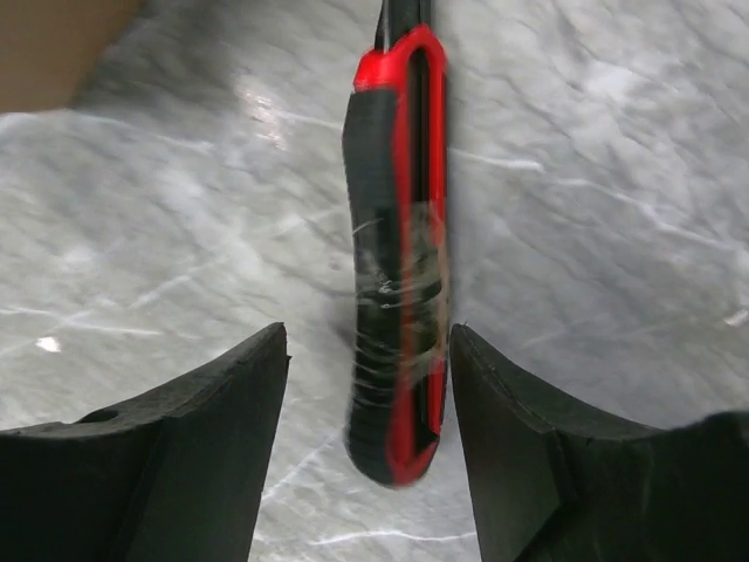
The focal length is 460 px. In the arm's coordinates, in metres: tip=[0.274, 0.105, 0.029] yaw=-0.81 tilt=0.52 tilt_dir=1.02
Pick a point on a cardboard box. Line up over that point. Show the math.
Cardboard box: pixel (53, 40)
Where the gripper would land: (367, 335)
Offset right in the picture: about -0.087 m
Offset up in the picture: about 0.087 m
Picture right, in the arm's axes = (cos(yaw), sin(yaw)) = (cos(-0.81), sin(-0.81)) = (0.689, -0.724)
Picture up, in the arm's axes = (-sin(yaw), cos(yaw)) = (0.724, 0.689)
Move = offset right * picture right + offset up * picture up = -0.087 * (0.689, -0.724) + 0.087 * (0.724, 0.689) = (0.003, 0.123) m
New position = tip + move = (0.274, 0.105) + (0.003, 0.123) = (0.277, 0.228) m
Distance to move = sqrt(0.003^2 + 0.123^2) = 0.123 m
Lined up to begin with (within 0.02 m)? 0.123 >= 0.02, so no
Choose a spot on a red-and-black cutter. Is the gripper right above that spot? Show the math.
Red-and-black cutter: pixel (393, 129)
Where the gripper would land: (367, 335)
Offset right in the picture: about 0.009 m
Offset up in the picture: about 0.065 m
Picture right, in the arm's axes = (cos(yaw), sin(yaw)) = (cos(-0.81), sin(-0.81)) = (0.689, -0.724)
Picture up, in the arm's axes = (-sin(yaw), cos(yaw)) = (0.724, 0.689)
Move = offset right * picture right + offset up * picture up = 0.009 * (0.689, -0.724) + 0.065 * (0.724, 0.689) = (0.053, 0.038) m
New position = tip + move = (0.274, 0.105) + (0.053, 0.038) = (0.327, 0.143) m
Distance to move = sqrt(0.053^2 + 0.038^2) = 0.065 m
Lined up (within 0.02 m)? 0.065 >= 0.02, so no
